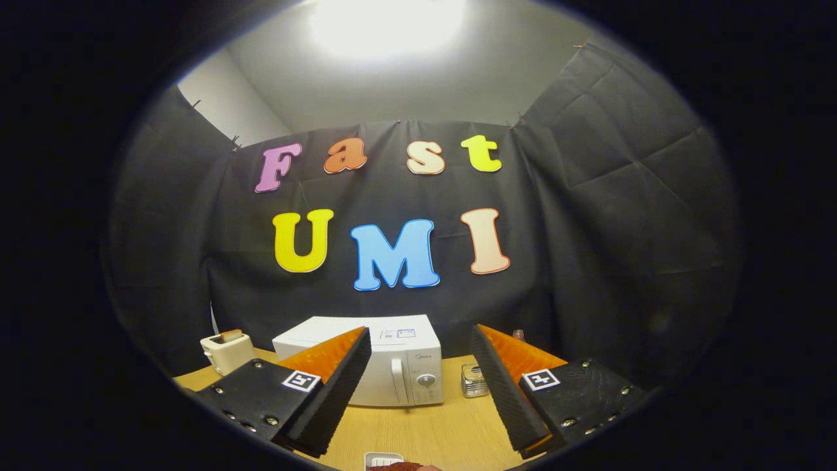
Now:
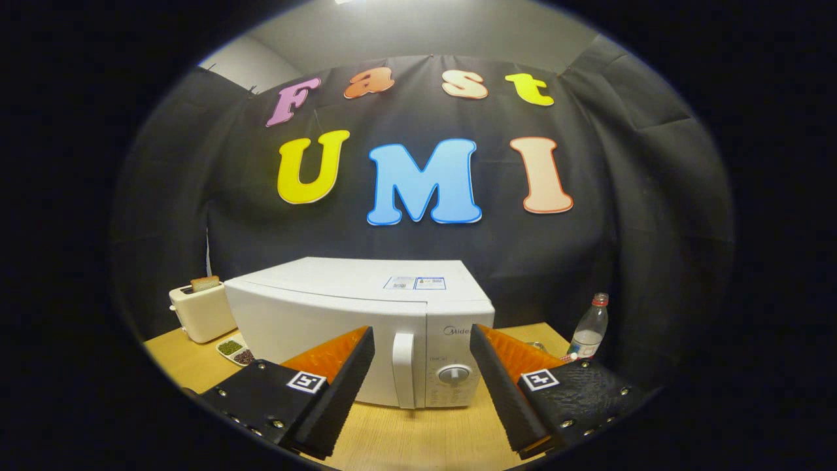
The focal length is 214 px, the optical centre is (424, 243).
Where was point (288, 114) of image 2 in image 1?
[275, 182]
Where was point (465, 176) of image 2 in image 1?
[426, 251]
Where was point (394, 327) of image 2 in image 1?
[388, 357]
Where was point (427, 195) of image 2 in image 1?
[399, 267]
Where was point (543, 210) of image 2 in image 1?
[486, 271]
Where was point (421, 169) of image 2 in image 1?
[392, 246]
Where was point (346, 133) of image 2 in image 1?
[331, 213]
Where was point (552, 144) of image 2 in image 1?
[494, 213]
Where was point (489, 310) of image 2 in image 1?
[437, 349]
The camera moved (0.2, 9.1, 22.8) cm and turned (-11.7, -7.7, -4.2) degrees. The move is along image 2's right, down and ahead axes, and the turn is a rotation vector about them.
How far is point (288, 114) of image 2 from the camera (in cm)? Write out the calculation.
Same point in image 1: (275, 182)
Lens distortion: too large to triangulate
Depth by eye ≈ 65.9 cm
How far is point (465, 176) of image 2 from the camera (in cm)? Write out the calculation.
Same point in image 1: (426, 251)
Lens distortion: too large to triangulate
Depth by eye ≈ 59.8 cm
